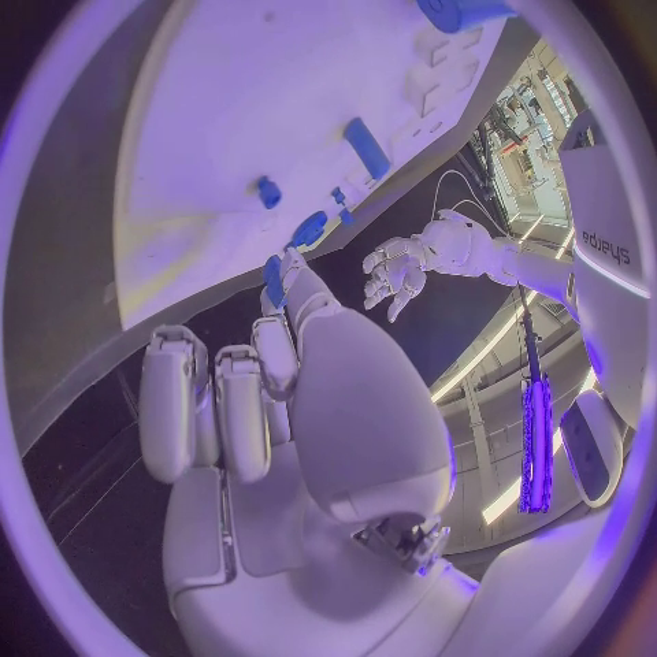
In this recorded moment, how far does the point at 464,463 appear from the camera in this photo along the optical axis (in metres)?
1.998

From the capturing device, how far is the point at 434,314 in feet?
3.862

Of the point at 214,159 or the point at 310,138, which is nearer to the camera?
the point at 214,159

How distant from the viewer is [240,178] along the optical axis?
0.087 metres

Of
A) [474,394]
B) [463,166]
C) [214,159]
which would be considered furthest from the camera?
[474,394]

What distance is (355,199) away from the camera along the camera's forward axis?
0.306 metres

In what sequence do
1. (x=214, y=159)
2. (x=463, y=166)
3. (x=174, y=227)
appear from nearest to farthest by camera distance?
(x=214, y=159)
(x=174, y=227)
(x=463, y=166)

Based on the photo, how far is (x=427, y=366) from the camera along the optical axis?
1.270 meters

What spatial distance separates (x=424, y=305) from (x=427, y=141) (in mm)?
1096

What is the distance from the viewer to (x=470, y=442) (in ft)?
6.727

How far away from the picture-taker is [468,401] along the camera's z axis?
2122 mm

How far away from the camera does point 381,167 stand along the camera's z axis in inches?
4.08

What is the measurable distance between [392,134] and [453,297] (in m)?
1.323

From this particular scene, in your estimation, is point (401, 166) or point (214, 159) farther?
point (401, 166)

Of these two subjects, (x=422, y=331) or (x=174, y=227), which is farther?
(x=422, y=331)

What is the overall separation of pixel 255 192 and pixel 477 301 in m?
1.620

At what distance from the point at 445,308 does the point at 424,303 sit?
0.598 ft

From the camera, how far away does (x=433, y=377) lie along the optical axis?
128.7 centimetres

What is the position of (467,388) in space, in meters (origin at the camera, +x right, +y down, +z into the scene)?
(2.209, 0.733, 2.233)

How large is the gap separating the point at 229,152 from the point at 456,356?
1.640 meters

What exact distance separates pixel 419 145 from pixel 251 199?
29.1 cm

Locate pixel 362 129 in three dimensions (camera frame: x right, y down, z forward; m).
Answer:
(0.028, -0.110, 0.097)

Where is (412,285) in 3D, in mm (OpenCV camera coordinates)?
(154, -58, 289)
